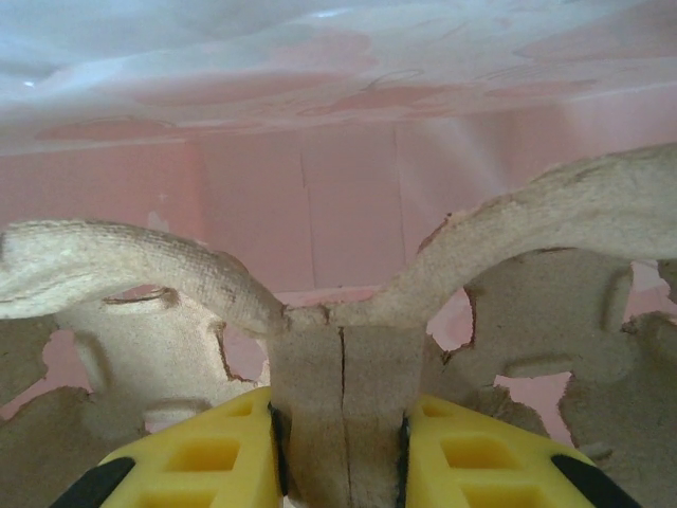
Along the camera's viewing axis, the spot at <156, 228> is 28.2 cm out.
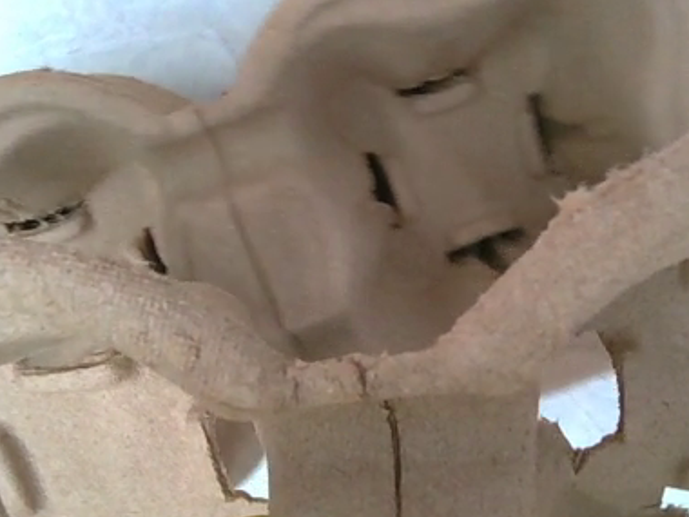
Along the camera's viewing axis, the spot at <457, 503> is 7.3 cm out.
